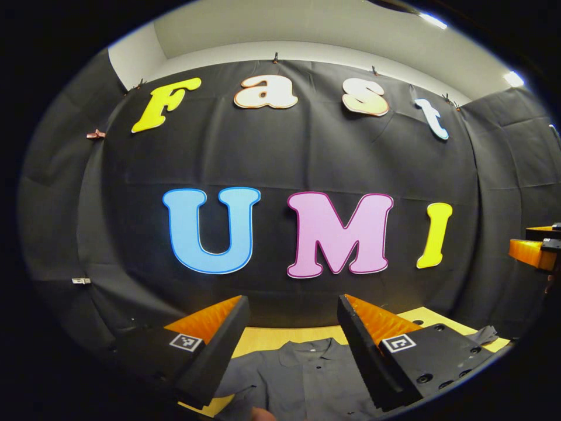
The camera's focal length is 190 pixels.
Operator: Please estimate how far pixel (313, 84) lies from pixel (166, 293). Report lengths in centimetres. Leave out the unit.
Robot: 112.7
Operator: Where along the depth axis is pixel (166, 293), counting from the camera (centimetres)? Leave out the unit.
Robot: 58.4
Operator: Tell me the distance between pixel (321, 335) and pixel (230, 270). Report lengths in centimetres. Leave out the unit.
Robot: 45.6
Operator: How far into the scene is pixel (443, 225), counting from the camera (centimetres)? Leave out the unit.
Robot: 54.5
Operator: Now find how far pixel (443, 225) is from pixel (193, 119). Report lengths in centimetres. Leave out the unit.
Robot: 108.8
